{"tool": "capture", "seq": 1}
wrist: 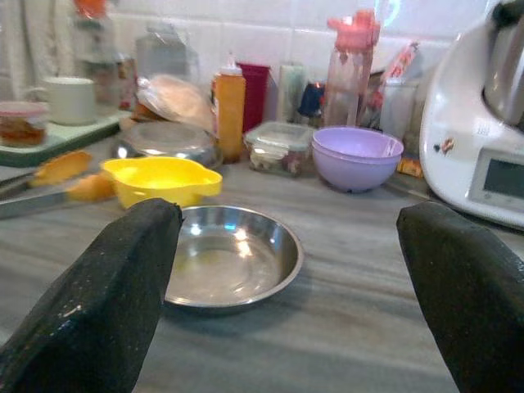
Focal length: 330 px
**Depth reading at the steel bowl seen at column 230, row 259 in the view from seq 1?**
about 12.4 inches

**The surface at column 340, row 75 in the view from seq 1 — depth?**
about 22.3 inches

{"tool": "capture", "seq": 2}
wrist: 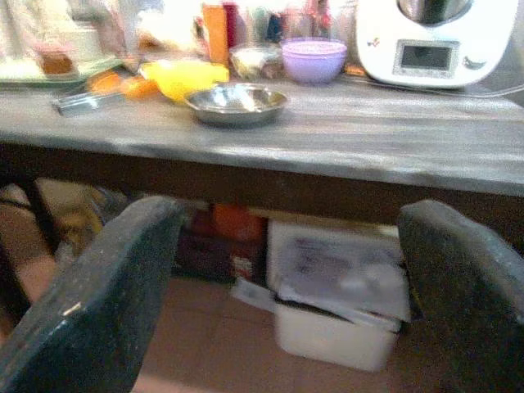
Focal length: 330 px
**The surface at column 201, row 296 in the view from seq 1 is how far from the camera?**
about 10.6 inches

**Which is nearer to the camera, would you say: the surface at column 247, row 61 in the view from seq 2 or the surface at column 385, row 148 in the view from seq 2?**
the surface at column 385, row 148 in the view from seq 2

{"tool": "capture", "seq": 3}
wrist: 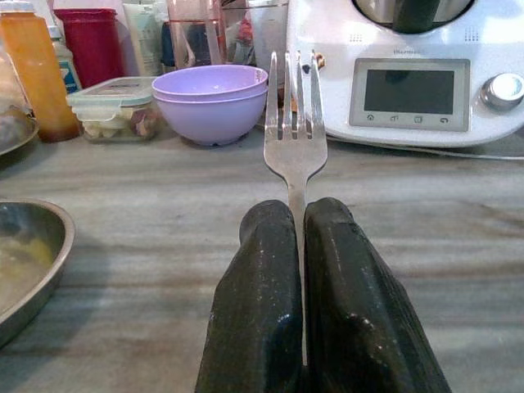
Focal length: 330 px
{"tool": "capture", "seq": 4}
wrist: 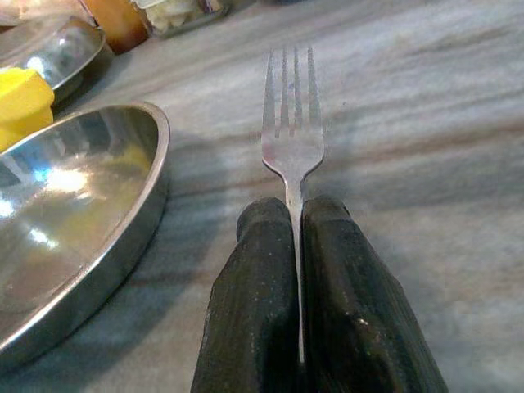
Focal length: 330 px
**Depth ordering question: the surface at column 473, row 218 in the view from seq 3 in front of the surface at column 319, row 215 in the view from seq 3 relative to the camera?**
no

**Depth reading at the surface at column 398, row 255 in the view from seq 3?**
about 8.6 inches

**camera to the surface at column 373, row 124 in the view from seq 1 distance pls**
about 25.9 inches

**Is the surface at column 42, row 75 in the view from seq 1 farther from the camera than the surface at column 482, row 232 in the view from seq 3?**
yes

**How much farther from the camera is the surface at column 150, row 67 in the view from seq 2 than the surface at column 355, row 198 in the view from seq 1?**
2.9 inches

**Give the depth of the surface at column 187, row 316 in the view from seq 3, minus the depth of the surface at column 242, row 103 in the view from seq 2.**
-14.1 inches

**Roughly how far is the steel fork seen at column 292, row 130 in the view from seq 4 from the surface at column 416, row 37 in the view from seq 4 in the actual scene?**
about 3.4 inches

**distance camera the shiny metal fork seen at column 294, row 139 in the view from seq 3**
about 5.3 inches

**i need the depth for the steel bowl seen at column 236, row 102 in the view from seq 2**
about 21.2 inches

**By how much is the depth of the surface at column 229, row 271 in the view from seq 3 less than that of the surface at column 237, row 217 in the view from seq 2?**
37.5 inches

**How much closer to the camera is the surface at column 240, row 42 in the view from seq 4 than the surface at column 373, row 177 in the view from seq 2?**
4.0 inches

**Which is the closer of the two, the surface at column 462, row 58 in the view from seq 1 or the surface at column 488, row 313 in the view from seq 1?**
the surface at column 488, row 313 in the view from seq 1

